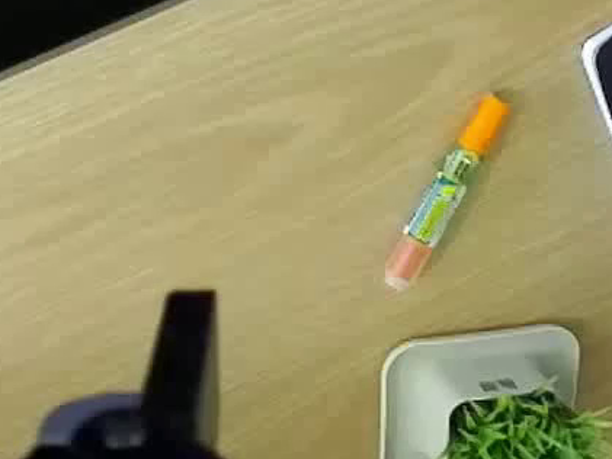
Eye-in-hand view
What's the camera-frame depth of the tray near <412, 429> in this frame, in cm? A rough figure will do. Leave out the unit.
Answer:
73
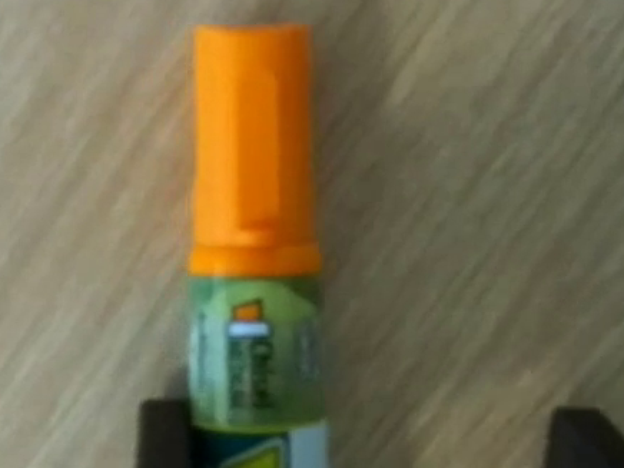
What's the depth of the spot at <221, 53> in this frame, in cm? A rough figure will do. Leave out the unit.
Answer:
16
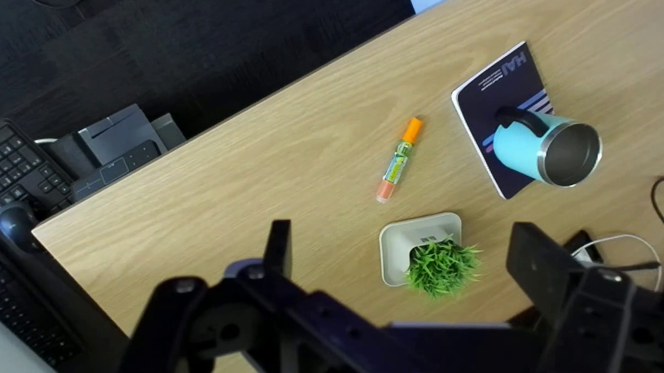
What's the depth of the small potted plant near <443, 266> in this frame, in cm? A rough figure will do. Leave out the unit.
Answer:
58
